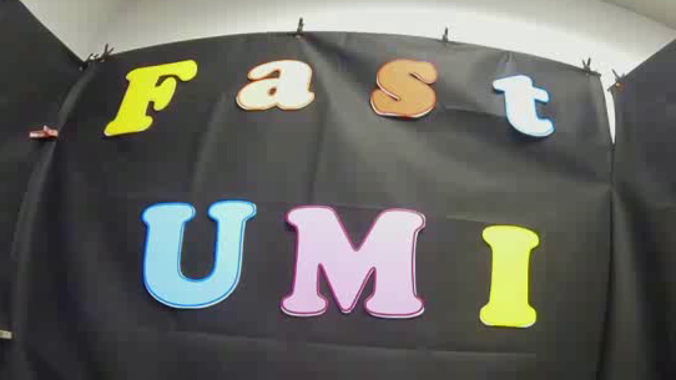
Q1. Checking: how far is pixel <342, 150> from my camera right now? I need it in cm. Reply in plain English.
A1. In camera coordinates, pixel <342, 150> has a depth of 113.0 centimeters.

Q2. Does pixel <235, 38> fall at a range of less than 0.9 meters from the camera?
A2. no

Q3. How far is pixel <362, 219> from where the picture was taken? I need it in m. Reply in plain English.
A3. Pixel <362, 219> is at a depth of 1.041 meters.

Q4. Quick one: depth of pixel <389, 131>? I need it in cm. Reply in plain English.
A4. Seen from the camera, pixel <389, 131> lies at a depth of 116.1 centimeters.

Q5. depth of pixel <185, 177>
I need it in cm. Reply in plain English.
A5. The camera sees pixel <185, 177> at a depth of 109.1 centimeters.

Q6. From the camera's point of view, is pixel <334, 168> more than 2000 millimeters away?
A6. no

